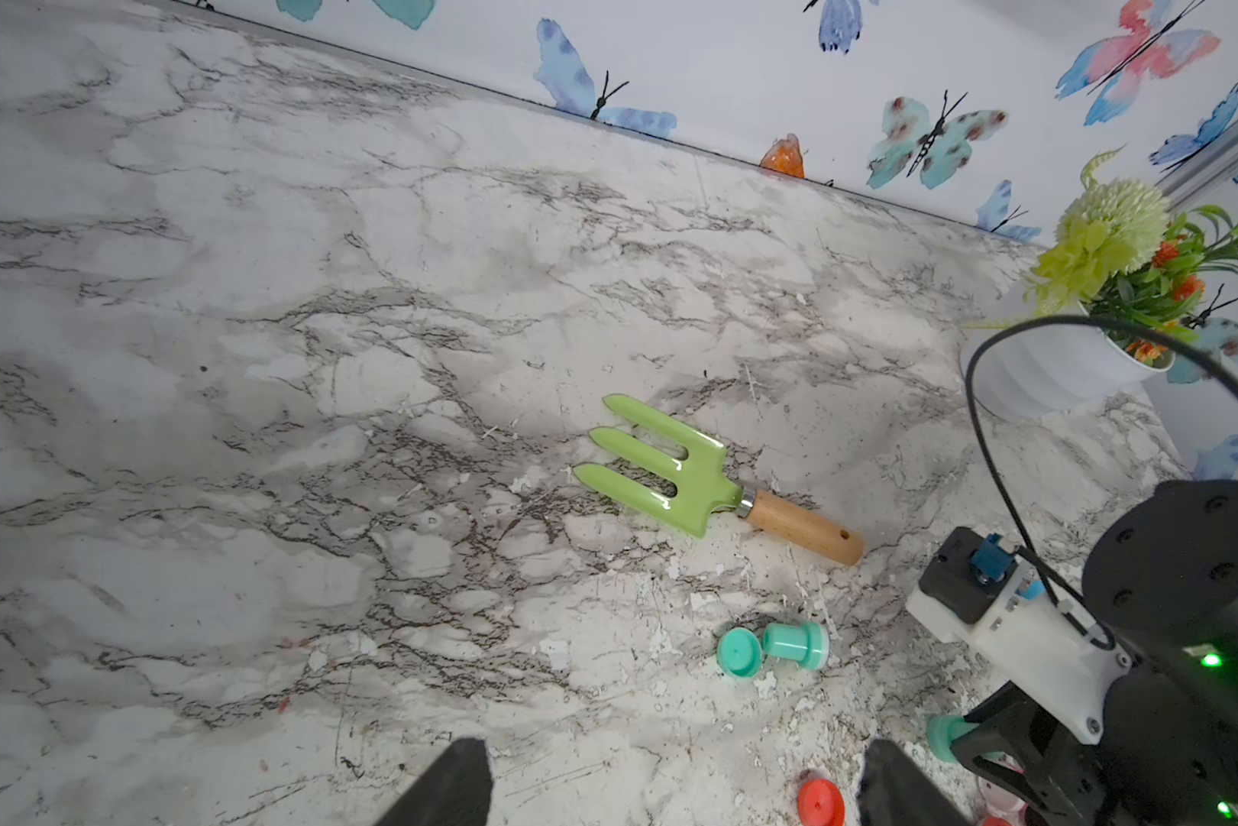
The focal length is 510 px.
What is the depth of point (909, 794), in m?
0.074
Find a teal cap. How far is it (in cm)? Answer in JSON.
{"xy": [740, 654], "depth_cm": 30.3}
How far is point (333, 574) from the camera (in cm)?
24.6
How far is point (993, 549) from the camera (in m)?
0.238
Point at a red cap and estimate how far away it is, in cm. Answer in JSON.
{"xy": [822, 804], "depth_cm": 28.9}
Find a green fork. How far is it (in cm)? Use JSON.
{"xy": [704, 488], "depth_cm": 33.3}
